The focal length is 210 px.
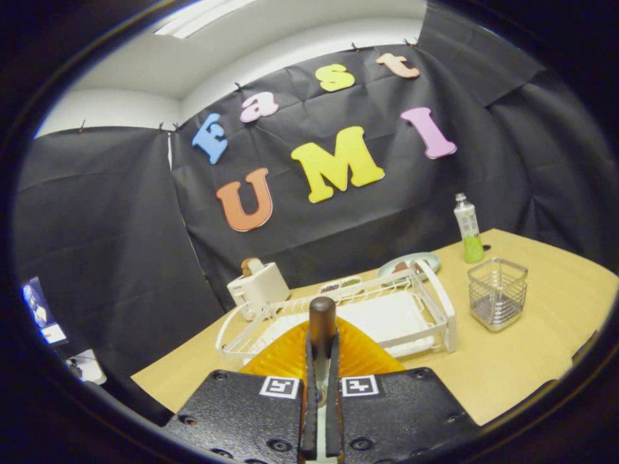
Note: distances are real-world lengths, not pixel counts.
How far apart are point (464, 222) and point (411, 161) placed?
1.518 ft

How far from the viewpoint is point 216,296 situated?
107.0 cm

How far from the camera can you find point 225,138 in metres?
0.989

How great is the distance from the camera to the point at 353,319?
0.413 meters

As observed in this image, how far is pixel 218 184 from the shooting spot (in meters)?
1.018

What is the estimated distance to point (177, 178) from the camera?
1053 mm

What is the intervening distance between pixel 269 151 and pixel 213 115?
0.564 meters

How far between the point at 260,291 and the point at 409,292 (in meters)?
0.427

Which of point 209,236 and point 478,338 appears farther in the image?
point 209,236

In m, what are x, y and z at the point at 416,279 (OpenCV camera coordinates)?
(0.238, 0.122, 0.412)

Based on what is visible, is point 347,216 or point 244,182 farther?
point 244,182

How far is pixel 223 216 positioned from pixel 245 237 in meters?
0.187

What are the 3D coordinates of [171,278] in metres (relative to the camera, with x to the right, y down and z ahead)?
(-0.723, 0.265, 0.876)

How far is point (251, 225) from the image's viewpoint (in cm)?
99.9

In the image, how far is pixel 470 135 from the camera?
0.642 metres

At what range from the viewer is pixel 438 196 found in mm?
760

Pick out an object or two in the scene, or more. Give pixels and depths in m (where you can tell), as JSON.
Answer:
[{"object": "white dish rack", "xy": [420, 309], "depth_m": 0.355}, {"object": "spoon", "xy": [322, 325], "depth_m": 0.099}, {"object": "pale green plate", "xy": [410, 263]}, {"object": "table", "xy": [504, 368]}, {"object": "wire basket", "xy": [497, 292]}, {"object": "small divided dish", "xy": [340, 285]}]
